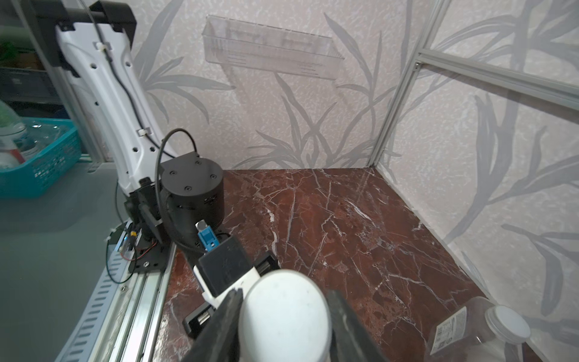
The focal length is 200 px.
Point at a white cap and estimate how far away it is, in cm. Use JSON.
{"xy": [505, 322], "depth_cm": 27.3}
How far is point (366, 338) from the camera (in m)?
0.06
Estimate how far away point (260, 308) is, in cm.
8.1
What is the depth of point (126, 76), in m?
0.27
